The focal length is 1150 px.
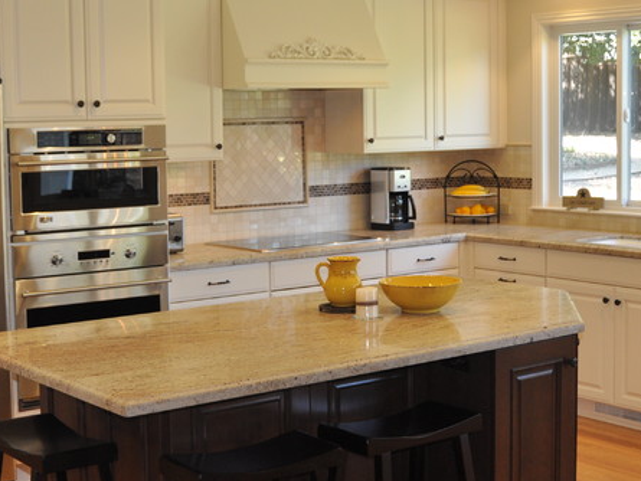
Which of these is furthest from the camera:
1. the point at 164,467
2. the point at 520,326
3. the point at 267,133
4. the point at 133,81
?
the point at 267,133

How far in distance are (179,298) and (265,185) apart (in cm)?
114

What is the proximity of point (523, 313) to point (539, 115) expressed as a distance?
3.09 meters

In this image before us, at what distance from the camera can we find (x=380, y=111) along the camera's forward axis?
247 inches

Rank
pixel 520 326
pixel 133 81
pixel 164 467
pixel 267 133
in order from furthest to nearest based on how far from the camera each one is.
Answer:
pixel 267 133 → pixel 133 81 → pixel 520 326 → pixel 164 467

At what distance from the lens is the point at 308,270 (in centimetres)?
569

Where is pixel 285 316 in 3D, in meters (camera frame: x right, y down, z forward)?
(-0.12, 0.25, 3.86)

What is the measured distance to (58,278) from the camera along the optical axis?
4.89m

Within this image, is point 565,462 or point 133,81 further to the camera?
point 133,81

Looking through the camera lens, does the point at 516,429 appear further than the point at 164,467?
Yes

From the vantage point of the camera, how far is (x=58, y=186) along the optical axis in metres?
4.86

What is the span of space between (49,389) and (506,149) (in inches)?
156

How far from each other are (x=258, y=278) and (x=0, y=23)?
169cm

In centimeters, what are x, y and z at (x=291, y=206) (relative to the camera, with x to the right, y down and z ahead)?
(-16, -19, 634)

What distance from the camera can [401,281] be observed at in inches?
152

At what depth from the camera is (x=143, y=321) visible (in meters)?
3.80

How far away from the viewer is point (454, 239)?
629cm

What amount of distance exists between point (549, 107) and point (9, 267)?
3.37 meters

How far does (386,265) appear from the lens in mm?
5996

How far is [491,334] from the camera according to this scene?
11.3 ft

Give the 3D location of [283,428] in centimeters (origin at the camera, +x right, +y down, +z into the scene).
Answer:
(-11, 55, 340)

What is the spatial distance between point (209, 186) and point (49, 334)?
2.52 metres

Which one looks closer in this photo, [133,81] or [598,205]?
[133,81]
